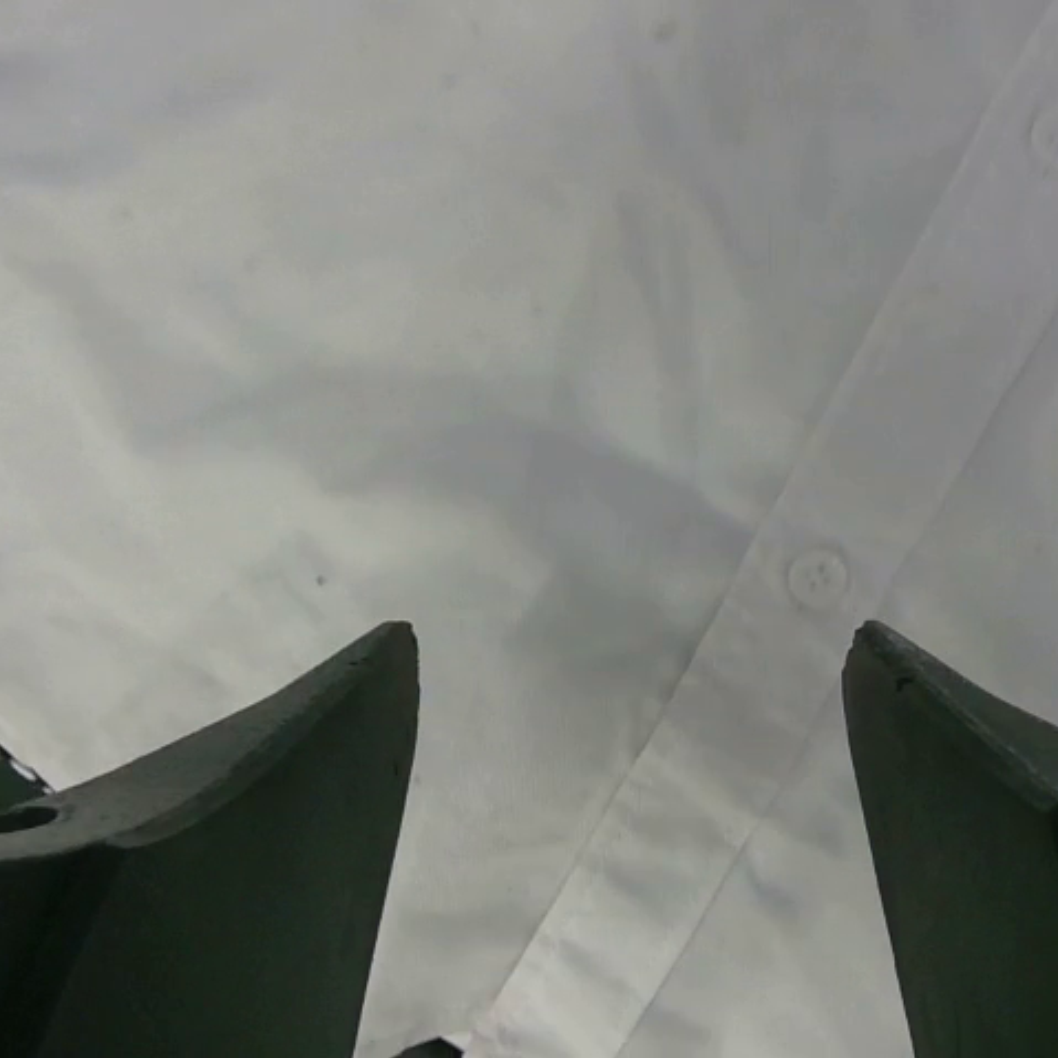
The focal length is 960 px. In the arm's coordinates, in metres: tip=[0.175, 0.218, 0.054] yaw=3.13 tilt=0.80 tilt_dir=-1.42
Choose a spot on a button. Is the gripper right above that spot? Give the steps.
Button: at (816, 575)
Where the gripper would land: (666, 596)
Gap right in the picture ≈ 0.029 m
Gap up in the picture ≈ 0.005 m
Picture right, in the arm's axes = (cos(yaw), sin(yaw)) = (cos(3.13), sin(3.13)) = (-1.000, 0.012)
Picture up, in the arm's axes = (-sin(yaw), cos(yaw)) = (-0.012, -1.000)
Move = gap right * picture right + gap up * picture up = 0.029 * (-1.000, 0.012) + 0.005 * (-0.012, -1.000) = (-0.029, -0.005) m
New position = tip + move = (0.175, 0.218) + (-0.029, -0.005) = (0.146, 0.213) m
Distance to move = sqrt((-0.029)^2 + (-0.005)^2) = 0.029 m
Lined up (within 0.02 m)? 0.029 >= 0.02, so no
